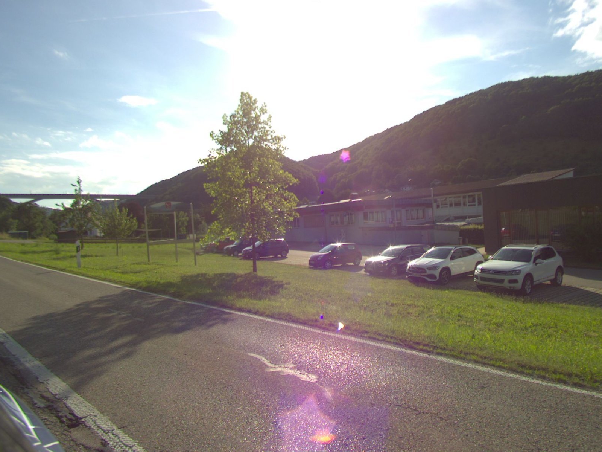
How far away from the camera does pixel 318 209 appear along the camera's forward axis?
4849 centimetres

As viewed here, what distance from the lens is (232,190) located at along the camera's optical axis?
1706 centimetres

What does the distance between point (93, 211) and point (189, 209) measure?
71.1ft

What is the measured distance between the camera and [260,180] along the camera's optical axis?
16086 mm

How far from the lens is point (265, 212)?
15733mm

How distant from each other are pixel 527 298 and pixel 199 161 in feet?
43.6

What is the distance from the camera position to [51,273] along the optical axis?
13.9 metres

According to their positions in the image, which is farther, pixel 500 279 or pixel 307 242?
pixel 307 242

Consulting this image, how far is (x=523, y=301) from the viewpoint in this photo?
12.1m

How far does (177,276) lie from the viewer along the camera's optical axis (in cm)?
1470

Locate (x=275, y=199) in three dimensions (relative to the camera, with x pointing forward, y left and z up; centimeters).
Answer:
(1704, 113, 117)

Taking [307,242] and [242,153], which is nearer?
[242,153]

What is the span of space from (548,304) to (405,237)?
90.0ft

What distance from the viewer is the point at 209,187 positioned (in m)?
17.2

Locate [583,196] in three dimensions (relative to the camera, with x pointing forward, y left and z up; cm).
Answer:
(2228, -1738, 176)

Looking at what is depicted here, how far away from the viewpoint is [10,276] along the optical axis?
13.4m

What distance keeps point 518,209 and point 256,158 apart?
66.5ft

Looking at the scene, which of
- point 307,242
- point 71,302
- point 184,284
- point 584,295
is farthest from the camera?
point 307,242

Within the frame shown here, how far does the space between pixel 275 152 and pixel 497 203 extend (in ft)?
60.4

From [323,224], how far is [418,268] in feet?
108

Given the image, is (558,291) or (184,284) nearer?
(184,284)

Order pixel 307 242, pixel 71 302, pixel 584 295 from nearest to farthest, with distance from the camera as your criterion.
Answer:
pixel 71 302, pixel 584 295, pixel 307 242

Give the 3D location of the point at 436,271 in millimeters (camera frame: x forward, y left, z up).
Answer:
(16141, -5908, -1944)
